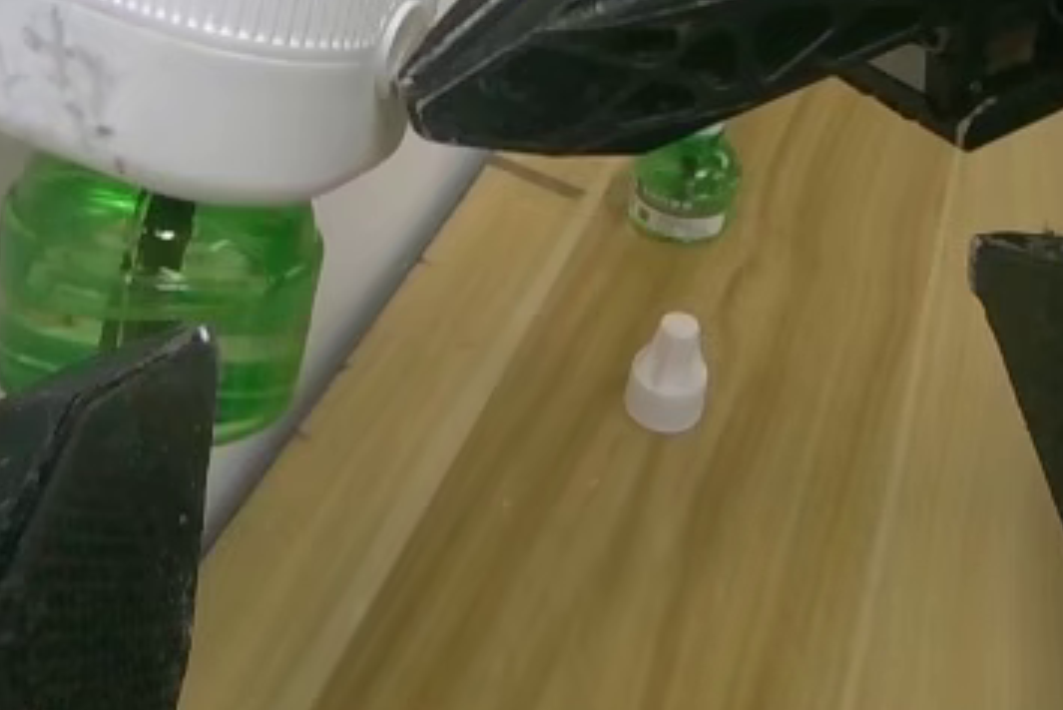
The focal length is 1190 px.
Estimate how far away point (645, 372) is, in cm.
43.3
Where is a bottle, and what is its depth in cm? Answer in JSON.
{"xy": [687, 184], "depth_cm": 50.4}
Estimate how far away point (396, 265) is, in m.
0.495
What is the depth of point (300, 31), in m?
0.125
